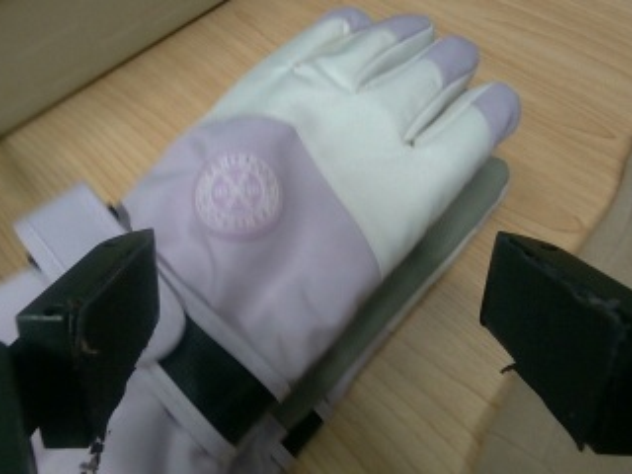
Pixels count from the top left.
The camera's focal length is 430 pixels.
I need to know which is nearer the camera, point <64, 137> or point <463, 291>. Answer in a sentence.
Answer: Point <463, 291> is closer.
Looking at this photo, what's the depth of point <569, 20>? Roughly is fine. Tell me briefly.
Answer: About 29cm.
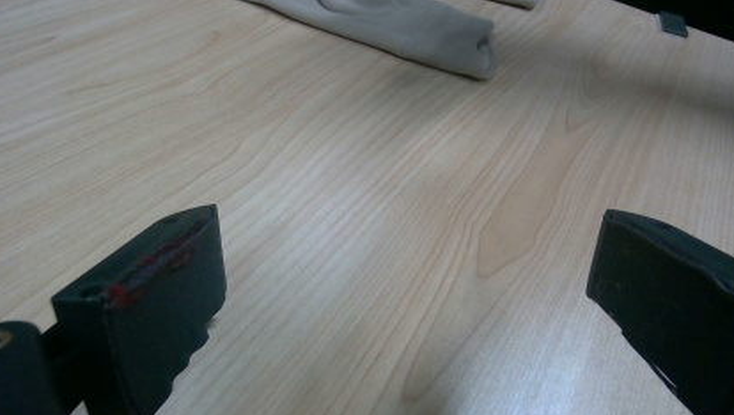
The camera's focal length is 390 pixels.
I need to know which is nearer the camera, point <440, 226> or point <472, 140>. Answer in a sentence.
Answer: Point <440, 226> is closer.
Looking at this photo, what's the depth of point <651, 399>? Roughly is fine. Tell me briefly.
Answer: About 13cm.
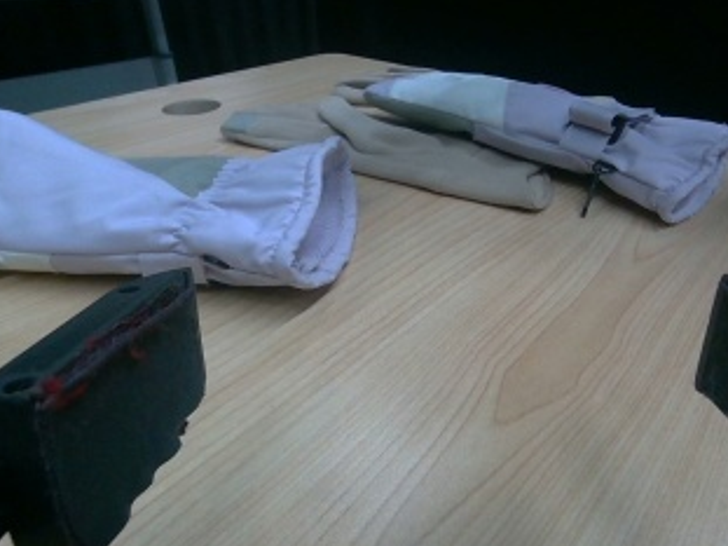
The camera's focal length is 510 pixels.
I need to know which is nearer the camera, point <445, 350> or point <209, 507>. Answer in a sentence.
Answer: Point <209, 507> is closer.
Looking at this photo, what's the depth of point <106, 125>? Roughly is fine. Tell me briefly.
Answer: About 43cm.
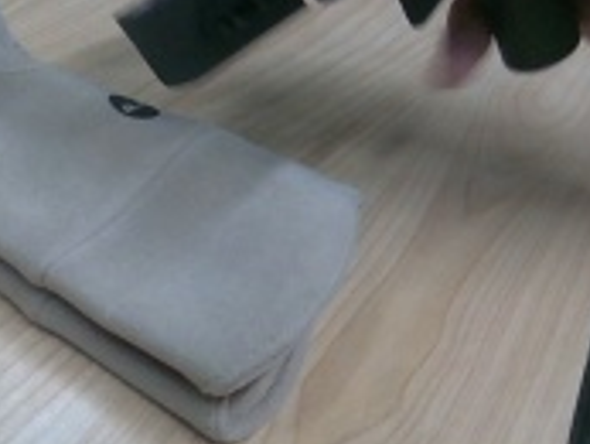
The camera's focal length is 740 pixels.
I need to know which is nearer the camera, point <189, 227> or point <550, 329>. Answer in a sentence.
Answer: Point <189, 227> is closer.
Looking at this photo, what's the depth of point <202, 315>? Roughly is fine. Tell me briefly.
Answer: About 17cm.
